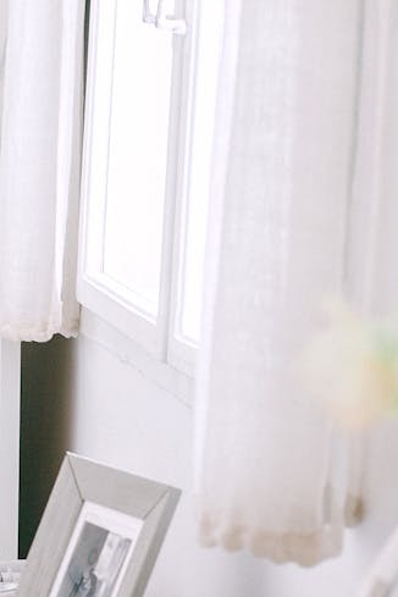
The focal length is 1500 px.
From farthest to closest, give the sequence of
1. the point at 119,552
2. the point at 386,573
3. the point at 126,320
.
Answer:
1. the point at 126,320
2. the point at 119,552
3. the point at 386,573

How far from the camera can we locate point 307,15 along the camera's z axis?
3.81 ft

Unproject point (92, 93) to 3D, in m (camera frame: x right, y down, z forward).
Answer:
(-0.17, -0.32, 2.40)

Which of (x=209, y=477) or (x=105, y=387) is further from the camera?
(x=105, y=387)

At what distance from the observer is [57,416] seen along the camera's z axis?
278 cm

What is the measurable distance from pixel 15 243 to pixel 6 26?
1.36 feet

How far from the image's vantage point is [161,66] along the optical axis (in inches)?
86.0

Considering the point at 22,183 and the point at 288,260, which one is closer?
the point at 288,260

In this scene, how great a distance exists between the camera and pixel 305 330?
1.18 m

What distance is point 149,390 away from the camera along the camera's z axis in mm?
2123

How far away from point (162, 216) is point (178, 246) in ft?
0.37

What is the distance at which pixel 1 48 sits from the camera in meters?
2.55

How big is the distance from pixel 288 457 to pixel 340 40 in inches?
12.7

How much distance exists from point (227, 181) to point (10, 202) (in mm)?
1200

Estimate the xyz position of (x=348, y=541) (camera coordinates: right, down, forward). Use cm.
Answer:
(14, 22, 137)

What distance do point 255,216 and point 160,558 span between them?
0.95 metres

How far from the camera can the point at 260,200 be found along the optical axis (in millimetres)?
1191

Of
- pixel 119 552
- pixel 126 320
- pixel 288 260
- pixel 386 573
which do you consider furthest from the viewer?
pixel 126 320

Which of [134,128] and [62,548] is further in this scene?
[134,128]

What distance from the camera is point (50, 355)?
287cm

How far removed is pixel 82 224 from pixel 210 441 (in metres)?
1.21

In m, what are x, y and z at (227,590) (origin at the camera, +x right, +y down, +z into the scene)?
(0.03, 0.34, 1.76)

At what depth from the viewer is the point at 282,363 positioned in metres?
1.19
